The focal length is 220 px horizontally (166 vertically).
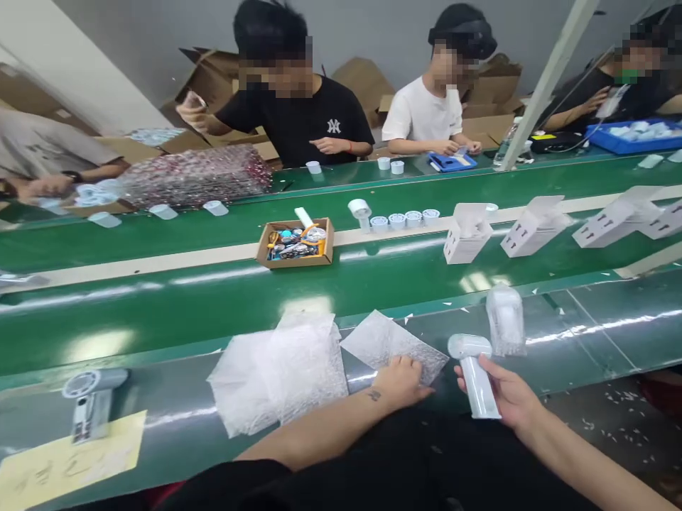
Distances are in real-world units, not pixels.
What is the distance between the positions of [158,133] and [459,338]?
113.24 inches

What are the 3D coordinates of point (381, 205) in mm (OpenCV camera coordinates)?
(229, -373, 1240)

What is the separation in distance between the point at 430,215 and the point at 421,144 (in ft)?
1.775

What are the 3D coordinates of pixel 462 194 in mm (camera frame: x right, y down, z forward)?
(648, -441, 1093)

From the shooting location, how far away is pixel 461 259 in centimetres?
57.2

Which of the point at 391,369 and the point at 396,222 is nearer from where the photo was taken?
the point at 391,369

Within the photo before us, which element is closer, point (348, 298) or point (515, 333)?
point (515, 333)

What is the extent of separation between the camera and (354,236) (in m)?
0.777

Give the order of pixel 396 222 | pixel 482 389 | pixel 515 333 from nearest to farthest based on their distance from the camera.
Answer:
pixel 482 389
pixel 515 333
pixel 396 222

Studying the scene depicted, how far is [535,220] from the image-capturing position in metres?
0.451

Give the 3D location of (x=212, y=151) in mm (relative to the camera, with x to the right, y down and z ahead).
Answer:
(-510, -577, 1103)

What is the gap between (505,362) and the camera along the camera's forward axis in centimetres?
43.0

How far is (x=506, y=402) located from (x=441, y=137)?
141.6 centimetres

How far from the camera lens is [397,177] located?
0.989 m

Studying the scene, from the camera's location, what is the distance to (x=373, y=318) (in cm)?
53.2

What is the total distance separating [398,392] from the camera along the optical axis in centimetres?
37.7

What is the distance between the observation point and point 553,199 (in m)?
0.414

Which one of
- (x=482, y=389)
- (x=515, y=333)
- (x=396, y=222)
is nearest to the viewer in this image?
(x=482, y=389)

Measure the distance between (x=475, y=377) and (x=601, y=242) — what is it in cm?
67.3

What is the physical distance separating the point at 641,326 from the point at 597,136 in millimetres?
1176

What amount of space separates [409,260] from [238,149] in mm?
951

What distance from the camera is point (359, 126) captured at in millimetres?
1107
